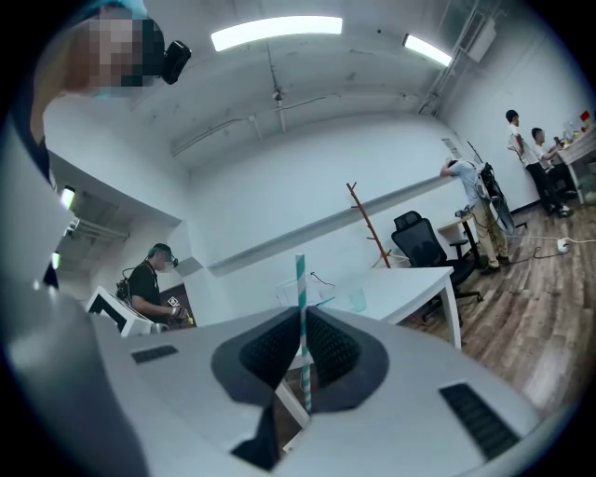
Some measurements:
What distance separates point (262, 225) from point (173, 283)? Give it in meters. Tell me briefly. Answer: About 1.54 m apart.
Point (173, 283) is it farther from camera than point (420, 312)? Answer: Yes.
Depth estimate for point (242, 280), please. Give it in meters. Answer in a sentence. Answer: Point (242, 280) sits about 1.60 m away.
Calculate the distance from point (243, 293) to point (221, 256). Give it in meters. Answer in a sentence. Answer: It comes to 0.51 m.
Compute the depth of point (262, 225) in camera coordinates. Give it in meters. Tell me briefly. Answer: Depth: 1.59 m.
How far does the camera sit from point (221, 256)? Give it in meters. Answer in a sentence. Answer: Its depth is about 1.53 m.
What's the camera's distance to point (198, 129)? Give it in meters. Answer in a sentence. Answer: Its depth is about 1.43 m.
